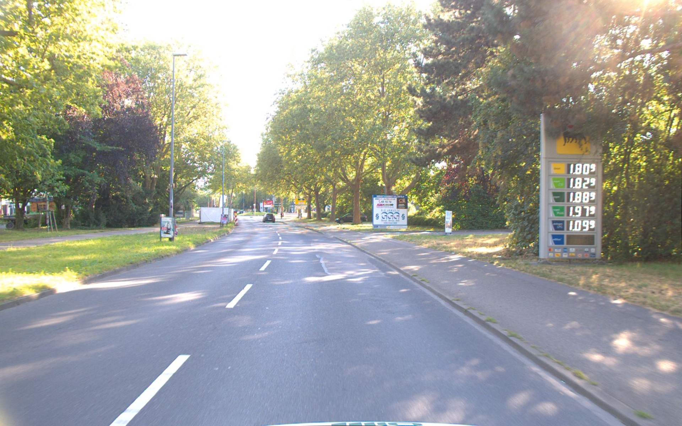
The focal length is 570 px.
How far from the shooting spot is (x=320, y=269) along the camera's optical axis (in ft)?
51.2

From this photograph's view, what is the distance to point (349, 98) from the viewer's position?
49342 millimetres

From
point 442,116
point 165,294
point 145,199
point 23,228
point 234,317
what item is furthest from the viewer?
point 145,199

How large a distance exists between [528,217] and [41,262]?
1545 cm

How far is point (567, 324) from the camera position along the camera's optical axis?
311 inches

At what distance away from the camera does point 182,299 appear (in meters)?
10.2

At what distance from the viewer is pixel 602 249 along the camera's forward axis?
54.3ft

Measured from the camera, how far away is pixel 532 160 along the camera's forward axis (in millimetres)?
18034

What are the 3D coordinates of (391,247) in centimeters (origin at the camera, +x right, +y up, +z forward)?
(217, -171, 2737)

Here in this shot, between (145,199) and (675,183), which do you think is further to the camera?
(145,199)

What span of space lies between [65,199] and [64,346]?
37982 mm

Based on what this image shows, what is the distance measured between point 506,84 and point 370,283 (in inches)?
232

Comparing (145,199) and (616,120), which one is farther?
(145,199)

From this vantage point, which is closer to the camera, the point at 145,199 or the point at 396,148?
the point at 396,148

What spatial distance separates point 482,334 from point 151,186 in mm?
62011

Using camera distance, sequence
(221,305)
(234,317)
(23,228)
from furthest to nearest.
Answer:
(23,228) > (221,305) > (234,317)

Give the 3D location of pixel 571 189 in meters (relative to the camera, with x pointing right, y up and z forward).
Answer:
(6.13, 0.52, 15.64)

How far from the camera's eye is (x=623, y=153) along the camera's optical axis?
56.6 ft

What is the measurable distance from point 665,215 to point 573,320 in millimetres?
9122

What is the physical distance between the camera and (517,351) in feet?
22.2

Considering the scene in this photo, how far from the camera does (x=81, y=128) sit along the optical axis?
39.5 metres

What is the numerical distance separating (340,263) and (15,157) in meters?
16.5

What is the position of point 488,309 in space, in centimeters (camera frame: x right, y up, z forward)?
(228, -153, 917)
